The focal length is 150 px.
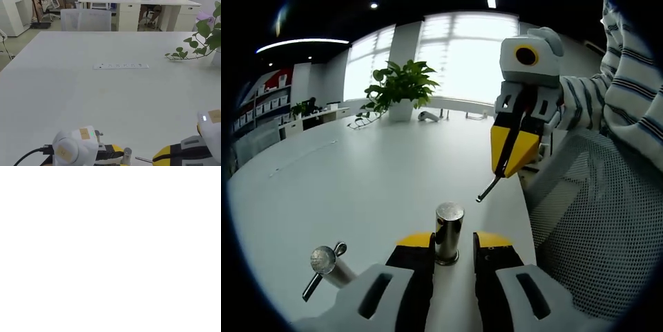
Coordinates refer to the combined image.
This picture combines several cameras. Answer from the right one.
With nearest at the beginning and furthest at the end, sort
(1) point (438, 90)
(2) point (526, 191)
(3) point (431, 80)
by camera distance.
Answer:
(2) point (526, 191), (3) point (431, 80), (1) point (438, 90)

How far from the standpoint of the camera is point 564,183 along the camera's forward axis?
0.615 feet

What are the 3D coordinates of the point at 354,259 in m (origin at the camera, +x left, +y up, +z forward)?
(0.096, -0.090, 0.101)

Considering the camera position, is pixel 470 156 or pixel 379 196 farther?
pixel 470 156

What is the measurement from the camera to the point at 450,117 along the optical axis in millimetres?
1052

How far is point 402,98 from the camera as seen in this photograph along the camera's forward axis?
0.643 metres

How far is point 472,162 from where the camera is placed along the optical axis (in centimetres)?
33.6

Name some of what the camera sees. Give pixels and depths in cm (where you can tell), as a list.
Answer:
- mesh chair (587,229)
- upright metal pin (449,229): 9.5 cm
- cotter pin (339,247): 5.8 cm

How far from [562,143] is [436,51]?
2643mm

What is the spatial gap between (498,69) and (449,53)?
0.856m

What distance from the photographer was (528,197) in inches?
9.50

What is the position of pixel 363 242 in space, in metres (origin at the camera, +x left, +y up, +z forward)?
(0.094, -0.079, 0.122)

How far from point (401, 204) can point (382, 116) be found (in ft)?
2.909

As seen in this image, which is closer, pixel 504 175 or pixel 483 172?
pixel 504 175

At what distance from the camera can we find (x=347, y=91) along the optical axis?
2.726 meters

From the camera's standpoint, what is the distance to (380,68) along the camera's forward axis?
232.6 cm

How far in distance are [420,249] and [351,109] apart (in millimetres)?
4029

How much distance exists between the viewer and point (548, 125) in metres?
0.120
